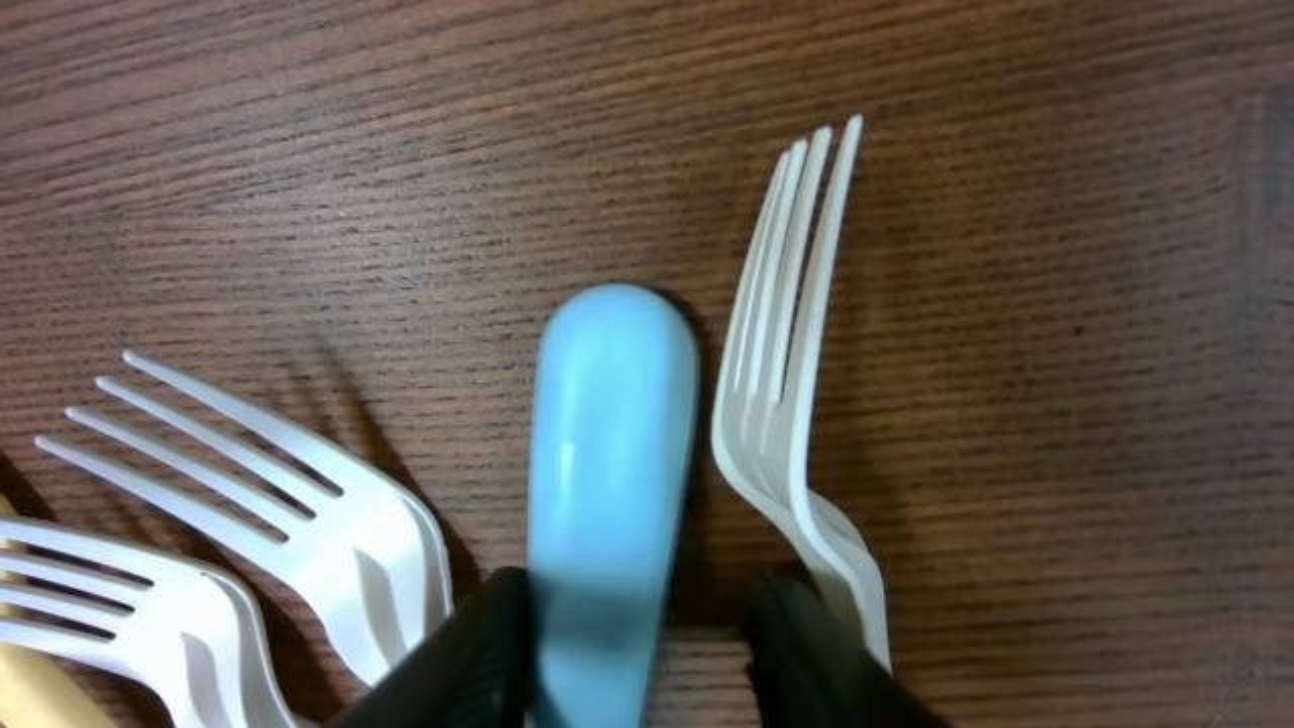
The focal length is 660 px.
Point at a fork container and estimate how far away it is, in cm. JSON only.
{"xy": [617, 375], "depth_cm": 8.5}
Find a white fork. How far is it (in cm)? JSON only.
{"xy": [761, 421], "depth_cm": 9.3}
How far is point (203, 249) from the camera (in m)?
0.105
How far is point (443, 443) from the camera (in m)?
0.103
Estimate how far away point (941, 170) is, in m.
0.089
